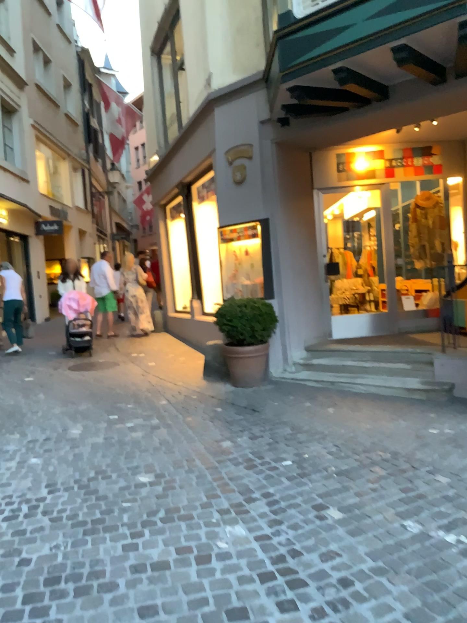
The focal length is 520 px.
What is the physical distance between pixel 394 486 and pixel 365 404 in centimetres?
193

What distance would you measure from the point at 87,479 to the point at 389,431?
90.4 inches

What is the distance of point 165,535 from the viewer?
2.65m

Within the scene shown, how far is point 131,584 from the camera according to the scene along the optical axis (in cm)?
226

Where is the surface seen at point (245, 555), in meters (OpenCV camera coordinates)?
(0.06, 1.17, 2.44)

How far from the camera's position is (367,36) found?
4.25 metres

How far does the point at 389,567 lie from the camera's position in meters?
2.29

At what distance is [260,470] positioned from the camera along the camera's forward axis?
11.3 ft

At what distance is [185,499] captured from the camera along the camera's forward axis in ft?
10.0

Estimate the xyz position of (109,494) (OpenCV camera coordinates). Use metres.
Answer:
(-0.75, 1.15, 3.17)

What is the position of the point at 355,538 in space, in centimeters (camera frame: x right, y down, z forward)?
(60, 113, 254)

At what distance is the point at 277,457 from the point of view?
3.65 m

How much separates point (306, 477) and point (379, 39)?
3.44 m

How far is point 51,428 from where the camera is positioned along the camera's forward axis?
4.54 meters

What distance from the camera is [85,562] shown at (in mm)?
2447
